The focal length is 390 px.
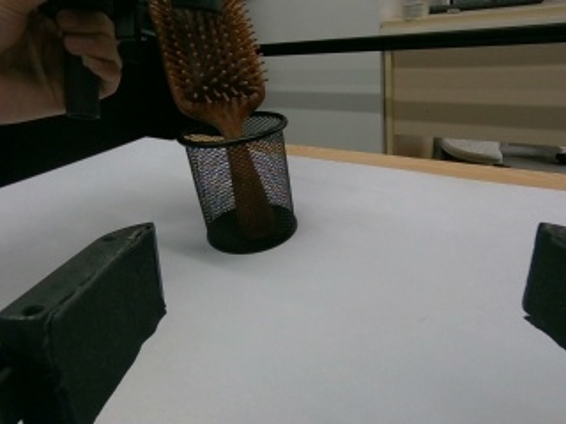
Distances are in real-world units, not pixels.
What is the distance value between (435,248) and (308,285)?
0.11 metres

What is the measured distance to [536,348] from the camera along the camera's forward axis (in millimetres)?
202

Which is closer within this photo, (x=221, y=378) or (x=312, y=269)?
(x=221, y=378)

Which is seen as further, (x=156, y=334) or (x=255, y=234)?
(x=255, y=234)

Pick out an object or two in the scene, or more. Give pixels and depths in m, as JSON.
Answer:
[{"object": "cup", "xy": [241, 189], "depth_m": 0.308}]

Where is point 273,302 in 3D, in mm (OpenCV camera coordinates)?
(-6, 63, 268)

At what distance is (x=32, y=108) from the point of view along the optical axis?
1.028 feet

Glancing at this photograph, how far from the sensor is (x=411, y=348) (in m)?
0.21

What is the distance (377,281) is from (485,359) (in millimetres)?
88

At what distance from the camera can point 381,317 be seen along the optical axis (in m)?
0.24

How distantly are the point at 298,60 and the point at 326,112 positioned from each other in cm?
24.2

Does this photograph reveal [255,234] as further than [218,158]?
Yes

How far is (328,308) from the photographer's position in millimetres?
255

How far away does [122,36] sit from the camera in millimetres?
334

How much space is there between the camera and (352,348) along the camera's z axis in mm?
221

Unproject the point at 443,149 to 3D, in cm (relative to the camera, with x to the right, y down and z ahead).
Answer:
(86.4, -33.8, 201.5)

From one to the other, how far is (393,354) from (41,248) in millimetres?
344

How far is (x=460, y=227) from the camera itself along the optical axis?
32.2 cm
